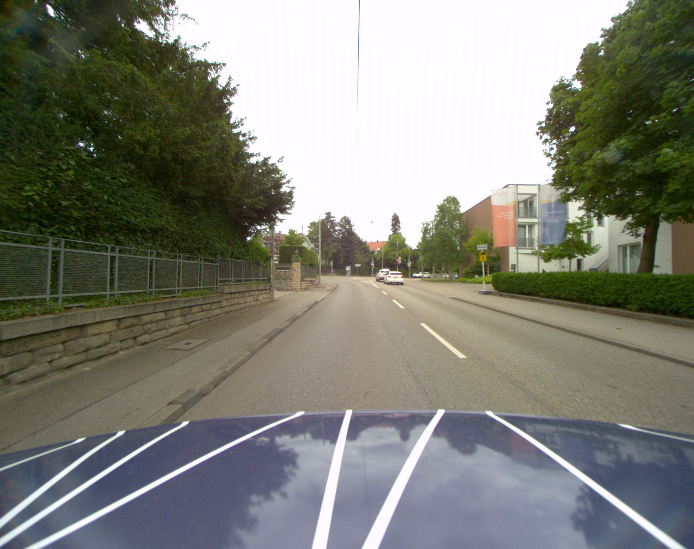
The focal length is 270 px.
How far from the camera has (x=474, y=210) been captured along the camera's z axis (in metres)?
36.0

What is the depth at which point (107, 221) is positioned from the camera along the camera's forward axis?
4.51m

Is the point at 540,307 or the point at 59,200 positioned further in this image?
the point at 540,307

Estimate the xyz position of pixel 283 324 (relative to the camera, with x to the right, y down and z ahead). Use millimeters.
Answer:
(-1899, 1492, 8234)

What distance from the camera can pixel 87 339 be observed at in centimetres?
411

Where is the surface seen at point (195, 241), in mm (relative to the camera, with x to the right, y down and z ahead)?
(-3830, -821, 6940)

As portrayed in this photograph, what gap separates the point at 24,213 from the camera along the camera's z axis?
347 cm

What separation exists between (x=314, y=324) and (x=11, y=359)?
607 cm

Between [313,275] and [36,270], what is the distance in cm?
2108

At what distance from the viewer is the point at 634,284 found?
844 cm

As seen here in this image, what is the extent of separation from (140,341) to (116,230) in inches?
80.9

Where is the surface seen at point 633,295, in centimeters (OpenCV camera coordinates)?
(904, 66, 848)

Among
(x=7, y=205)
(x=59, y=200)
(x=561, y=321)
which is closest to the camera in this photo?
(x=7, y=205)

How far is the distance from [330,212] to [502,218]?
6171cm

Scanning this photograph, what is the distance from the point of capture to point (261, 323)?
8.27 meters

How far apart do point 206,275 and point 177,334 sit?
2094 millimetres

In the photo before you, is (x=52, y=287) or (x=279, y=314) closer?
(x=52, y=287)

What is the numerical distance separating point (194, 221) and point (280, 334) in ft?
11.7

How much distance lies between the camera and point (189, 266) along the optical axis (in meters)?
7.00

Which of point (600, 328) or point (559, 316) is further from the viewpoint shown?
point (559, 316)

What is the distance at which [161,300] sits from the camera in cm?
602

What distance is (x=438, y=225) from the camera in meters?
36.0

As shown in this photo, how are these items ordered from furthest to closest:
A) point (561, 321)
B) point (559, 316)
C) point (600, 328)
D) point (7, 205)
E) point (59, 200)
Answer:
point (559, 316)
point (561, 321)
point (600, 328)
point (59, 200)
point (7, 205)
